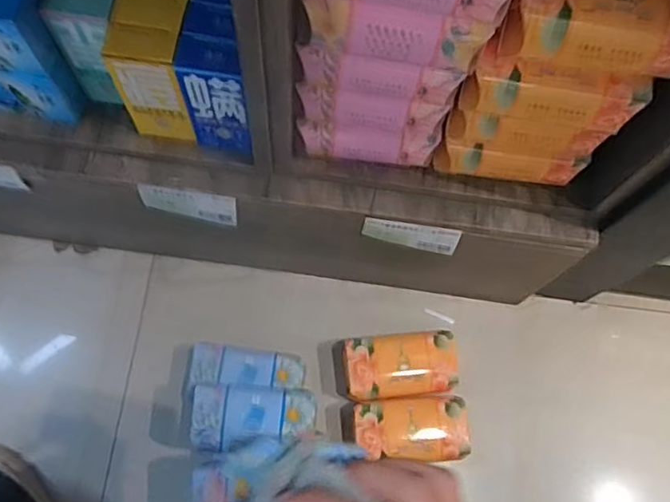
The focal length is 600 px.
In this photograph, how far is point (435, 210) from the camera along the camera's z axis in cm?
55.3

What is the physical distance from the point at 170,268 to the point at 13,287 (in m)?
0.192

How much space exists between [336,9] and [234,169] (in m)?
0.209

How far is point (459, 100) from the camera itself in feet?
1.489

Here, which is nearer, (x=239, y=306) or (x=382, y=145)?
(x=382, y=145)

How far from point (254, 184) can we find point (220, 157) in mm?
38

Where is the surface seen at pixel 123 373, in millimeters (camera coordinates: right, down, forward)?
(-247, 143, 685)

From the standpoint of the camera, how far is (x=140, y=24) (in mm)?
436

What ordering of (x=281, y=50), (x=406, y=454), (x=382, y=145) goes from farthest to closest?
(x=406, y=454) → (x=382, y=145) → (x=281, y=50)

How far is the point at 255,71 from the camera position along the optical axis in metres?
0.398

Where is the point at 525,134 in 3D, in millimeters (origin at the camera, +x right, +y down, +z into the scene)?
(146, -89, 465)

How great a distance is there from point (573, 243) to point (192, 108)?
0.360 metres

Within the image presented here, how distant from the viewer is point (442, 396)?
64.1 centimetres

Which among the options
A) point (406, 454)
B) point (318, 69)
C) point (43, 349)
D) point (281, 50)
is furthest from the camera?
point (43, 349)

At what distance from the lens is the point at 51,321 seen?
709 millimetres

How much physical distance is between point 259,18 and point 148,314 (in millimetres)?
450

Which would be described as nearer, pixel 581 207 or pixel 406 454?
pixel 581 207

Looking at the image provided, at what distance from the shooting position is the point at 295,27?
1.308ft

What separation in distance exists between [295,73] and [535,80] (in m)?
0.168

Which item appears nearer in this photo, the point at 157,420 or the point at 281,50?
the point at 281,50

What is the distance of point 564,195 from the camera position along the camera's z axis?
0.542 meters

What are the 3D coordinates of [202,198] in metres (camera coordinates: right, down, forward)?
(-0.122, -0.048, 0.550)

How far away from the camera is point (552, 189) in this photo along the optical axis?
54.2 cm
